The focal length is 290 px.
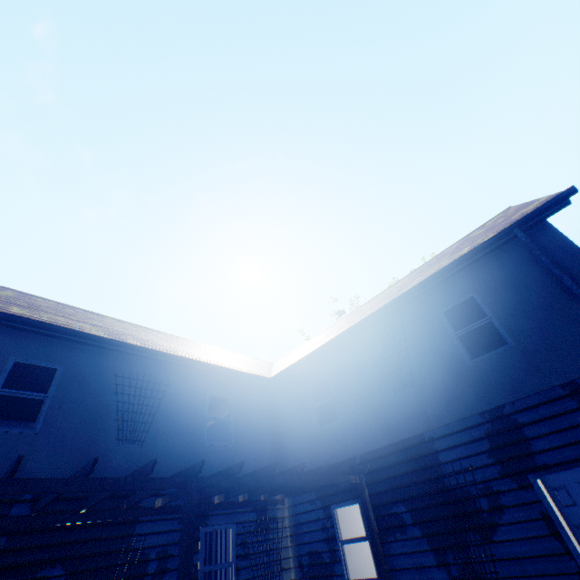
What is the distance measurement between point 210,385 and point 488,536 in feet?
25.9

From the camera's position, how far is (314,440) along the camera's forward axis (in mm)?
9234

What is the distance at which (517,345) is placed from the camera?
6309 millimetres

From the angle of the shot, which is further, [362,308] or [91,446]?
[362,308]

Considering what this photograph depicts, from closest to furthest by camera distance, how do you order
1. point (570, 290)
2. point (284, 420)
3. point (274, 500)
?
point (570, 290) → point (274, 500) → point (284, 420)

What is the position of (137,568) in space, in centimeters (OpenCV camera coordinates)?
(-322, 587, 611)

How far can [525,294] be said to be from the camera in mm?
6543

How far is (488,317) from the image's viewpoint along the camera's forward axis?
22.6 feet

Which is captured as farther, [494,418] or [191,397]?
[191,397]

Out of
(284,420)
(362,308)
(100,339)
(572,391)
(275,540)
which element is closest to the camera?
(572,391)

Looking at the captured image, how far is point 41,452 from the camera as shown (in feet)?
20.0

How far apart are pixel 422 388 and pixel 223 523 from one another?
6354 millimetres

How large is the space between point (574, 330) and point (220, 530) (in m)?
9.61

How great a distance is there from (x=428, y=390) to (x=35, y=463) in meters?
8.87

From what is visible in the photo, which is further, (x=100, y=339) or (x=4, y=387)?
(x=4, y=387)

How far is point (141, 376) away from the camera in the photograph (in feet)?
27.6

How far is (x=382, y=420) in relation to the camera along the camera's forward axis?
7.87 m

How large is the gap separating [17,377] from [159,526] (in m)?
6.05

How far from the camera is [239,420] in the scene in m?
9.80

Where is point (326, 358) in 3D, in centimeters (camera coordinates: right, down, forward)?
(128, 239, 1013)

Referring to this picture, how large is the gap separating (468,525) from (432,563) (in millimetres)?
1162

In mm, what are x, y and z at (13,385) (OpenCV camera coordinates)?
(-8421, 2908, 8820)

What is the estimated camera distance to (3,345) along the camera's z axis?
6668mm
